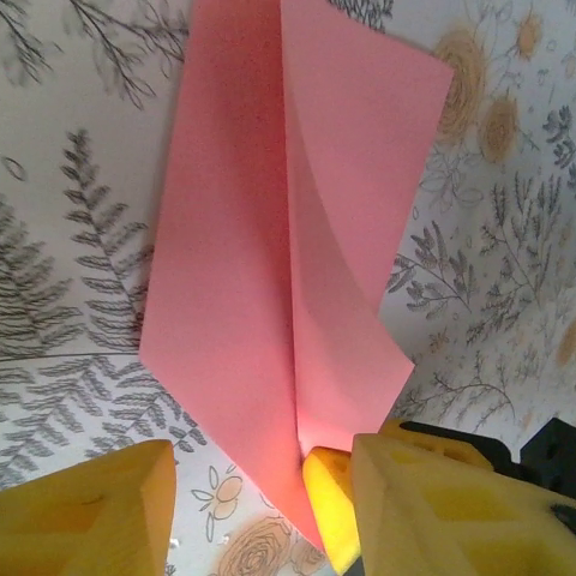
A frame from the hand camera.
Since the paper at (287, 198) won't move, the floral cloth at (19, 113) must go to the right in the image to meet it.
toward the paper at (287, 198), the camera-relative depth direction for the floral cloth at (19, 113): farther
